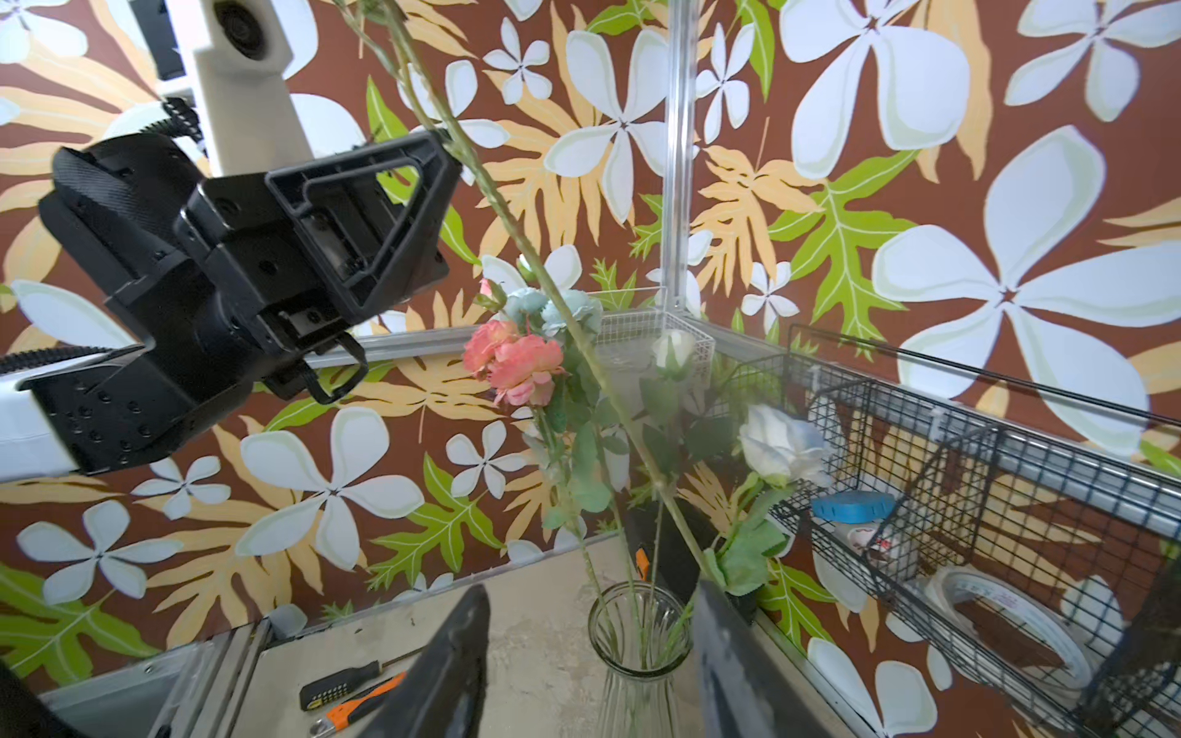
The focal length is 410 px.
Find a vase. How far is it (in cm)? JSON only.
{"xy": [637, 641], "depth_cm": 39.4}
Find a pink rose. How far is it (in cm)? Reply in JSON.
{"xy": [498, 331], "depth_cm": 41.8}
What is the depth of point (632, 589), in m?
0.427
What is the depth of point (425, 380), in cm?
65.2
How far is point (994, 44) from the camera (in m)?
0.326
